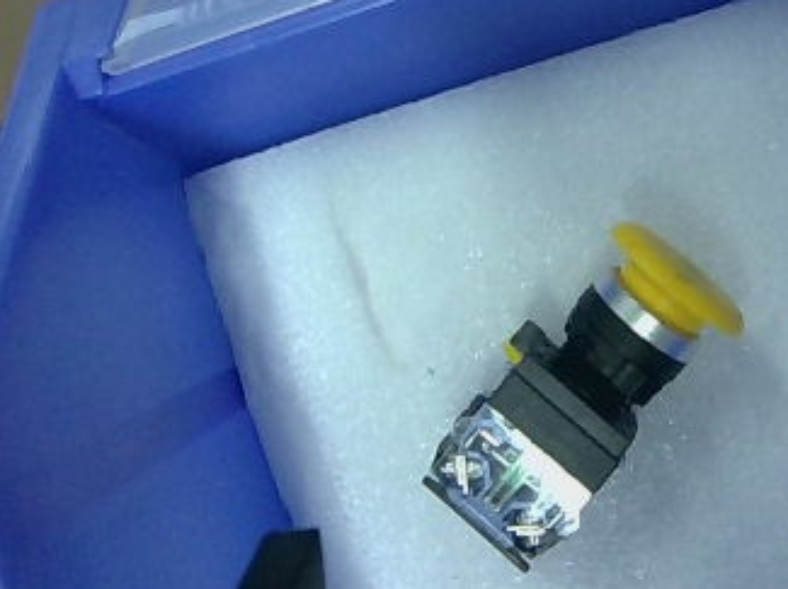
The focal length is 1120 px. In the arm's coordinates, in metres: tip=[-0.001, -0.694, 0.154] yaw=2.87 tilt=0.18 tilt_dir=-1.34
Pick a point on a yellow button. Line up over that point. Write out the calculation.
Yellow button: at (590, 384)
Where the gripper would land: (644, 422)
Gap right in the picture ≈ -0.012 m
Gap up in the picture ≈ 0.010 m
Picture right, in the arm's axes = (cos(yaw), sin(yaw)) = (cos(2.87), sin(2.87)) = (-0.963, 0.268)
Picture up, in the arm's axes = (-sin(yaw), cos(yaw)) = (-0.268, -0.963)
Move = gap right * picture right + gap up * picture up = -0.012 * (-0.963, 0.268) + 0.010 * (-0.268, -0.963) = (0.009, -0.013) m
Target = tip + move = (-0.001, -0.694) + (0.009, -0.013) = (0.008, -0.707) m
Distance to move = sqrt(0.009^2 + (-0.013)^2) = 0.016 m
Lined up already (within 0.02 m)? 0.016 < 0.02, so yes
